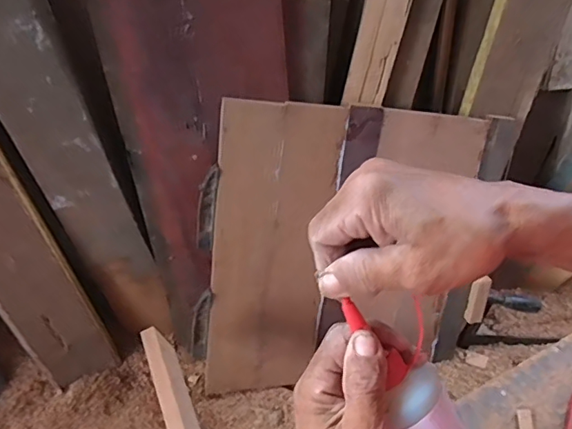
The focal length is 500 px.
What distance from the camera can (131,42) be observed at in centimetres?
80.0

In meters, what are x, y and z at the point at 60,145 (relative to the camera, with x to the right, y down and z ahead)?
(-0.360, -0.112, 0.875)

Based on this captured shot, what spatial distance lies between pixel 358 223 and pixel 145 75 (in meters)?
0.644

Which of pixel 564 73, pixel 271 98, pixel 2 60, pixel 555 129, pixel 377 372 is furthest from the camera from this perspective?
pixel 555 129

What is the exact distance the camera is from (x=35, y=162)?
892 mm

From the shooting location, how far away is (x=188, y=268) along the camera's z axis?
1.039 m

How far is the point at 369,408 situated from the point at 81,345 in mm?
939

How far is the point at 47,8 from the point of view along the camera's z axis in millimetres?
772

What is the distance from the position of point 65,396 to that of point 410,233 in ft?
3.410

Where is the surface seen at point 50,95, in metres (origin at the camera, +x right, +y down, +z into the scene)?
(-0.352, -0.179, 0.821)

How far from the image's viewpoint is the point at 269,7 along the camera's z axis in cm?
80.4

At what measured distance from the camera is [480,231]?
258mm

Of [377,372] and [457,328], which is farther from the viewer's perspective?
[457,328]

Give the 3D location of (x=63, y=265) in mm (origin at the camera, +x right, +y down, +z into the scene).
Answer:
(-413, 98, 1011)

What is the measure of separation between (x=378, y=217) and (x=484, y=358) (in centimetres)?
104.4

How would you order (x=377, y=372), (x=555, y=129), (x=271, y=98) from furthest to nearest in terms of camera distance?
(x=555, y=129)
(x=271, y=98)
(x=377, y=372)

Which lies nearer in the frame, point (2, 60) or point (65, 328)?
point (2, 60)

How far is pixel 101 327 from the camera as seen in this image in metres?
1.112

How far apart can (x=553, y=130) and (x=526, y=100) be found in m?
0.233

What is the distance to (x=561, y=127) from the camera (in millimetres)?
1130

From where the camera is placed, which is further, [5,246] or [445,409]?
[5,246]

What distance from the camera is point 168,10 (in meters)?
0.783

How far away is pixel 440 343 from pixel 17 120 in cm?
94.7
